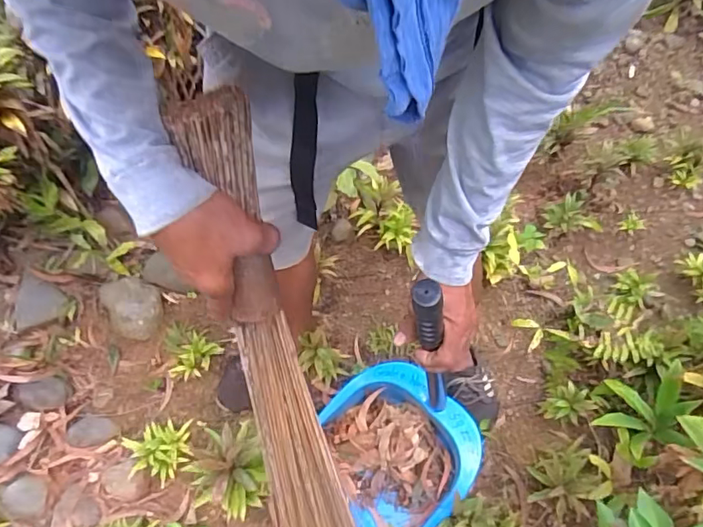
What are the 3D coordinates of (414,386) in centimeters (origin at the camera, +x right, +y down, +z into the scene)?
(11.8, 22.6, 95.3)

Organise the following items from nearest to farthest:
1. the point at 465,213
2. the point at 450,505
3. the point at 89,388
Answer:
the point at 465,213
the point at 450,505
the point at 89,388

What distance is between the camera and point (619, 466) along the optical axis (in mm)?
957

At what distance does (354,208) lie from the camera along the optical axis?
1375mm

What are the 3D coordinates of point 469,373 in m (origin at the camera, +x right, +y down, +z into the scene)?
(0.243, 0.225, 1.050)

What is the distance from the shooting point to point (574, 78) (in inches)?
15.79

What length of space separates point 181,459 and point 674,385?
2.946 feet

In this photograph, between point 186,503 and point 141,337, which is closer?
point 186,503

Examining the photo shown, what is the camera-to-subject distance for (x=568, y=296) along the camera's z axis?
1.21 metres

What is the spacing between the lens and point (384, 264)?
1.29m

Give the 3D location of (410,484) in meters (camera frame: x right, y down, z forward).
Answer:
(0.108, 0.404, 0.933)

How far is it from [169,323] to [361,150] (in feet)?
2.59

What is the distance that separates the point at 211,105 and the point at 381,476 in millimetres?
770

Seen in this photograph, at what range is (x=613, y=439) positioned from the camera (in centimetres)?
99.7

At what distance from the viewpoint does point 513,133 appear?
0.44m

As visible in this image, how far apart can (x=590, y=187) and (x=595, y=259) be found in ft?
0.62

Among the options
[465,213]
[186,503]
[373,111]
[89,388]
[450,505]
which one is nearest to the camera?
[465,213]

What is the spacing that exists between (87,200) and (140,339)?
1.122ft

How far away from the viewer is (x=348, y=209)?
1.36m

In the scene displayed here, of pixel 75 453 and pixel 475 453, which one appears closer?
pixel 475 453

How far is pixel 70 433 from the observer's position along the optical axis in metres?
1.09

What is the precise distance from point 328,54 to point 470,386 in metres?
0.84

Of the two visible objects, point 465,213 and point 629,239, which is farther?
point 629,239
